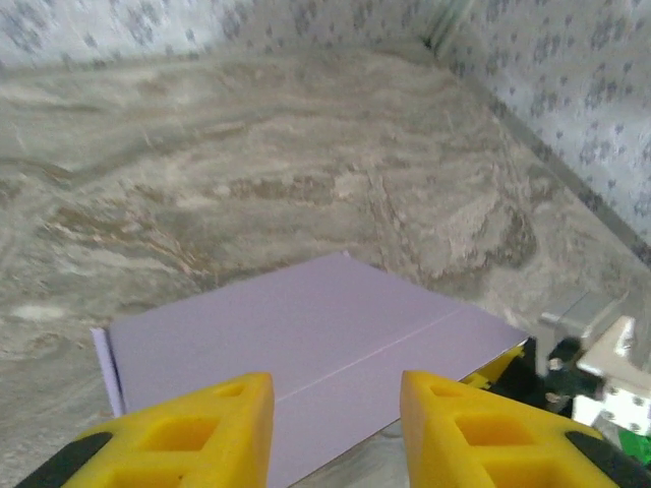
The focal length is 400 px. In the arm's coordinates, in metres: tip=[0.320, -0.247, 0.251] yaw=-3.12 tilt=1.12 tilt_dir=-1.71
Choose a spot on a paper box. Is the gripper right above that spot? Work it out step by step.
Paper box: pixel (305, 325)
Where the gripper would land: (271, 454)
Offset right in the image ≈ 0.023 m
Offset up in the image ≈ 0.081 m
Image right, in the arm's axes = (cos(yaw), sin(yaw)) = (cos(-3.12), sin(-3.12)) = (-1.000, -0.022)
Image up, in the arm's axes = (-sin(yaw), cos(yaw)) = (0.022, -1.000)
Move = offset right * image right + offset up * image up = 0.023 * (-1.000, -0.022) + 0.081 * (0.022, -1.000) = (-0.021, -0.082) m
Target = tip + move = (0.320, -0.247) + (-0.021, -0.082) = (0.299, -0.329) m
Distance to move = sqrt((-0.021)^2 + (-0.082)^2) = 0.085 m
Lined up (within 0.02 m)? 0.085 >= 0.02, so no
